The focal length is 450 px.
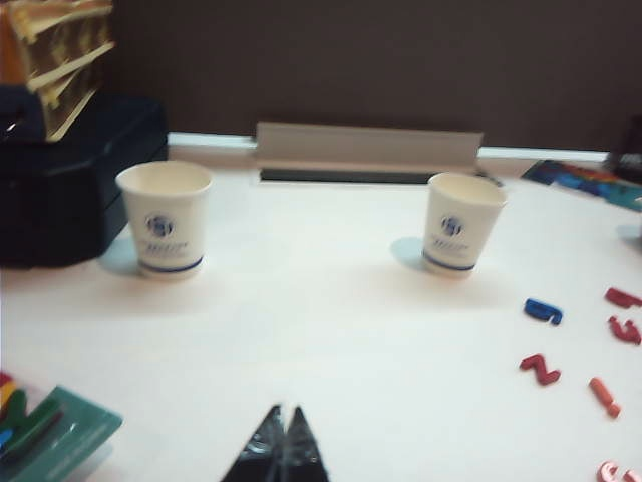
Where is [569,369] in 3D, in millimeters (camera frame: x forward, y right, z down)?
(354, 185, 98)

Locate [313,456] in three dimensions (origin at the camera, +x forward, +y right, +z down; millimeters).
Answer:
(80, -3, 38)

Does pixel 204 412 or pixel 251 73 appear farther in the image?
pixel 251 73

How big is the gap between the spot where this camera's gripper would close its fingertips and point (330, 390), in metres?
0.223

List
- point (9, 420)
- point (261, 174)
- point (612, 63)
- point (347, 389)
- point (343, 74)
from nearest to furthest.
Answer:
point (9, 420) → point (347, 389) → point (261, 174) → point (343, 74) → point (612, 63)

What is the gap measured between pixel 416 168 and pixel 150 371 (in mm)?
544

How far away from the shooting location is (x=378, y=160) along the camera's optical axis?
2.390 feet

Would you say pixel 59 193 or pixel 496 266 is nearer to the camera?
pixel 59 193

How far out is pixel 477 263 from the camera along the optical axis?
483mm

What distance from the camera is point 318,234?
502 mm

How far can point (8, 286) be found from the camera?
369 mm

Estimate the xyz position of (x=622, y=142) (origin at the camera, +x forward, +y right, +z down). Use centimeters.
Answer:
(80.8, 51.8, -17.7)

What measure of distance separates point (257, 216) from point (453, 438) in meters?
0.325

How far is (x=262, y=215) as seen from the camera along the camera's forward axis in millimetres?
528

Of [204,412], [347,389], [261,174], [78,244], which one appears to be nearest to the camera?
[204,412]

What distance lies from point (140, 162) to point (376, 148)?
1.202 ft

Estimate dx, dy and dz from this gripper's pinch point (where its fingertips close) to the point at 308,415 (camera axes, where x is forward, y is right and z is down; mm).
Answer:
(195, -4, 72)

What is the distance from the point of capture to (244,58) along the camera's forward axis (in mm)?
652

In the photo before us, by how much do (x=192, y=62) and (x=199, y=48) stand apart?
0.022 m

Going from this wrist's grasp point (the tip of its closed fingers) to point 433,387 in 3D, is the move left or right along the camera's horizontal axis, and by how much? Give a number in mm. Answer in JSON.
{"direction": "right", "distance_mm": 83}

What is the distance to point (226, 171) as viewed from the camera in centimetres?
63.7

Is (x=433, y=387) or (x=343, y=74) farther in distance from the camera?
(x=343, y=74)

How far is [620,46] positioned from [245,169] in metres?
0.649

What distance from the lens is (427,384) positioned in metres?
0.324

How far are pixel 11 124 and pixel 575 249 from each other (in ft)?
1.919

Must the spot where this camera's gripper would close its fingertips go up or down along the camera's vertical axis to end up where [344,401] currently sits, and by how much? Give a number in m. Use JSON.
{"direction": "down", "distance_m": 0.067}

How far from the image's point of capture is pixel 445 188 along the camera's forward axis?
45.8 centimetres
